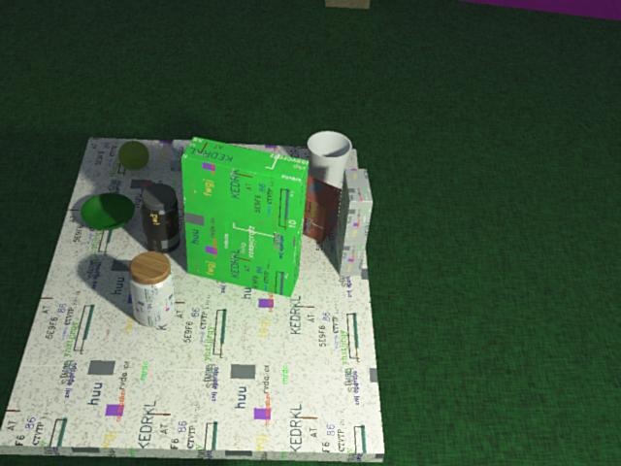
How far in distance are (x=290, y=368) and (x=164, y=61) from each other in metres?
2.494

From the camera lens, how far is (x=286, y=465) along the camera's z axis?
2.137 meters

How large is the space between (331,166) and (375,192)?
4.552ft

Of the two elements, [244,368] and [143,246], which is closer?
[244,368]

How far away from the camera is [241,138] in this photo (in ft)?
10.386

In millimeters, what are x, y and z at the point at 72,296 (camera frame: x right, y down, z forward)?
(-427, 114, 1411)

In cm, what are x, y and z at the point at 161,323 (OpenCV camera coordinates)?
(-25.9, 15.8, 136.9)

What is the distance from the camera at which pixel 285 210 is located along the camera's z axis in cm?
130.1

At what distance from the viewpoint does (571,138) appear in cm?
332.1

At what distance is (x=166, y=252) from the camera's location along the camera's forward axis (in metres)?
1.494

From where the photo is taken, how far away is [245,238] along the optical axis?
1368mm

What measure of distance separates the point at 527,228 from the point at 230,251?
176.4cm

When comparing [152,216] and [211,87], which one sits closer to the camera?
[152,216]

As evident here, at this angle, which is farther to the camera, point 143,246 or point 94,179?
point 94,179

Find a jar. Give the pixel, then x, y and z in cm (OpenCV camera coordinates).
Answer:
[160, 218], at (-27.2, -2.6, 143.1)

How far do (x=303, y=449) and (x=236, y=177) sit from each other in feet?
1.457

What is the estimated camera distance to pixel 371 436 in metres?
1.247

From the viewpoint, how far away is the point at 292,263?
1.382 meters
